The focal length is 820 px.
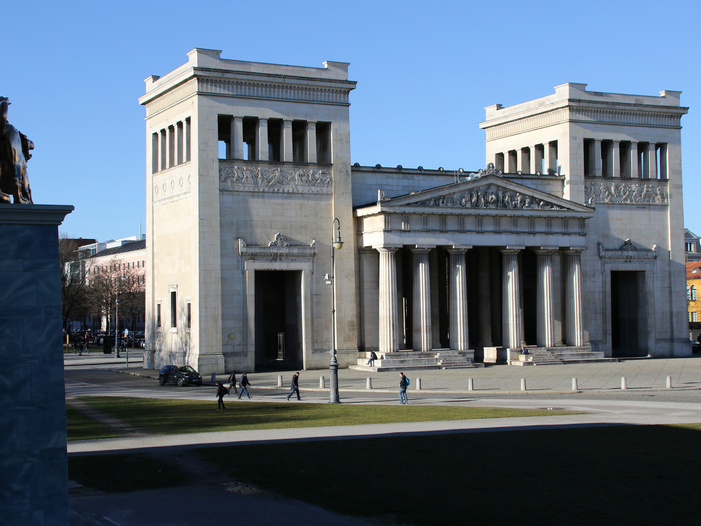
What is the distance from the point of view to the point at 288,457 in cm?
2473

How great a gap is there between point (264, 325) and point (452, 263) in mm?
16097

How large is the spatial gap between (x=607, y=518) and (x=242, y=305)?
1677 inches

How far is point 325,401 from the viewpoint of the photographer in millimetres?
41736

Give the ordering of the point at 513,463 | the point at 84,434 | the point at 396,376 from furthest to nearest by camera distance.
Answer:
1. the point at 396,376
2. the point at 84,434
3. the point at 513,463

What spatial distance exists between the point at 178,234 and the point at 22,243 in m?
46.4

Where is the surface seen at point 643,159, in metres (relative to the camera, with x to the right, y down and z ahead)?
(26.50, -9.35, 74.70)

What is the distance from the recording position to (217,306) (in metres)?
57.3

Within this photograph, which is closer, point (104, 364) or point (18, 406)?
point (18, 406)

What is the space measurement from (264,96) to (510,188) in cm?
2046

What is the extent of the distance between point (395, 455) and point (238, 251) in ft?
116

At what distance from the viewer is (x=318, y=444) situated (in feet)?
88.4

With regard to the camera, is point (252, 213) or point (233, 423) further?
point (252, 213)

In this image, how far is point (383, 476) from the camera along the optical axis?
2217 centimetres

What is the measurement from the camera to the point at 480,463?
78.1ft

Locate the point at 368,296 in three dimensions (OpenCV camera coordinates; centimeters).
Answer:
(139, 258, 6278)

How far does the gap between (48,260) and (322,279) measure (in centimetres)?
4618

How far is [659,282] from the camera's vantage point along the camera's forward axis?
240 ft

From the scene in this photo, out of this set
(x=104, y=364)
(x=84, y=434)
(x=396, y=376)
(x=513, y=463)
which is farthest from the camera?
(x=104, y=364)

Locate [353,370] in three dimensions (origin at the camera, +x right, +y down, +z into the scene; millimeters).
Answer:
(191, 7807, 59540)

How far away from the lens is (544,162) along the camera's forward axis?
240 ft

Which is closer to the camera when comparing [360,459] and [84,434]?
[360,459]

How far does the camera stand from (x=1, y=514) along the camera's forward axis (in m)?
14.1
